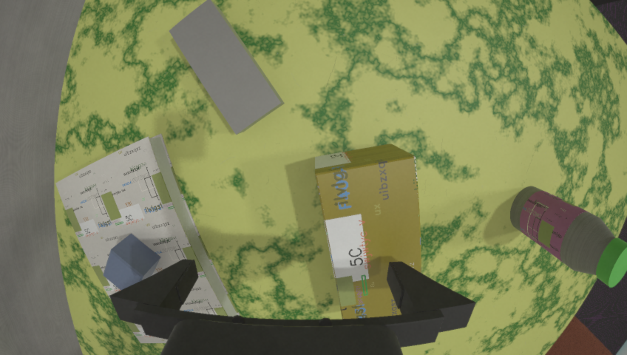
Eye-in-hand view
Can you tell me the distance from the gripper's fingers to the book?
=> Approximately 5 inches
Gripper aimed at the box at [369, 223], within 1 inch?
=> No
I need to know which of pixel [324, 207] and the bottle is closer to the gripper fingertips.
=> Pixel [324, 207]
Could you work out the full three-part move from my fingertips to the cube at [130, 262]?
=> 5 inches to the left, 0 inches down, 1 inch forward
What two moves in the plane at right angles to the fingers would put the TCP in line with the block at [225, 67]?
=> 2 inches to the left, 4 inches up
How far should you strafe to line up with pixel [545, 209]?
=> 8 inches to the right
